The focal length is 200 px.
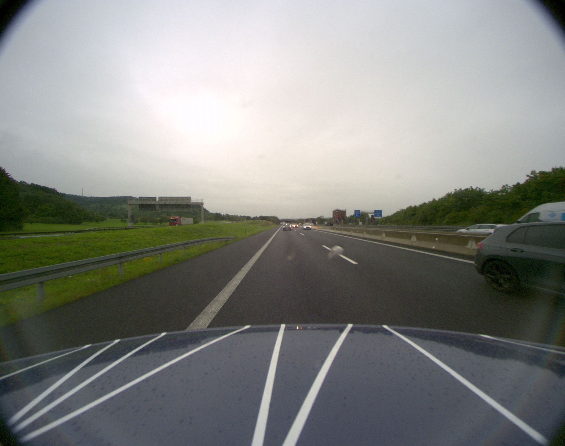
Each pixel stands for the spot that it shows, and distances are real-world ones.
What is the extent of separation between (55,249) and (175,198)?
52.4 m

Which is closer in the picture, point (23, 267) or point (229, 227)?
point (23, 267)

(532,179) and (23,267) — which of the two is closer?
(23,267)

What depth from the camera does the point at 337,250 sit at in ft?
37.0

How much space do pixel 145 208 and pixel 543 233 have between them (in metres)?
68.4

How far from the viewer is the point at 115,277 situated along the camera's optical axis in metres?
6.19

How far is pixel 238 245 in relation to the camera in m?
15.6

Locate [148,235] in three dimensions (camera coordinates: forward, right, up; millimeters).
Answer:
(16373, -11139, -855)

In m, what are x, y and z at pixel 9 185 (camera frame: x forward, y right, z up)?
(57.18, -78.92, 11.39)

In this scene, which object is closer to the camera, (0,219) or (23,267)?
(23,267)

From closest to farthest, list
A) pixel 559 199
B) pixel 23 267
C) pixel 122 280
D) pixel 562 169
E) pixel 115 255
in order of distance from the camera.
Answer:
pixel 122 280
pixel 23 267
pixel 115 255
pixel 559 199
pixel 562 169

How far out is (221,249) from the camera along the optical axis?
45.5ft

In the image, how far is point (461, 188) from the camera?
61.8 m

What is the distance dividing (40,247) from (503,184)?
254 ft

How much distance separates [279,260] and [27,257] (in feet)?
32.0

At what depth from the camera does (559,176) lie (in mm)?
38634

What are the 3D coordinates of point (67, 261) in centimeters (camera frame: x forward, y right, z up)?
(810, -881, -148)

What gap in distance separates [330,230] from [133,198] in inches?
2178

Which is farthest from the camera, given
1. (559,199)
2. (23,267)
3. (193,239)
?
(559,199)

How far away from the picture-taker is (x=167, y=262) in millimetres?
8829

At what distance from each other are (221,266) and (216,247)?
23.1 feet

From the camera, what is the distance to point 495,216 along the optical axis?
154 ft

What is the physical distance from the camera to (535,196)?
40.3 meters
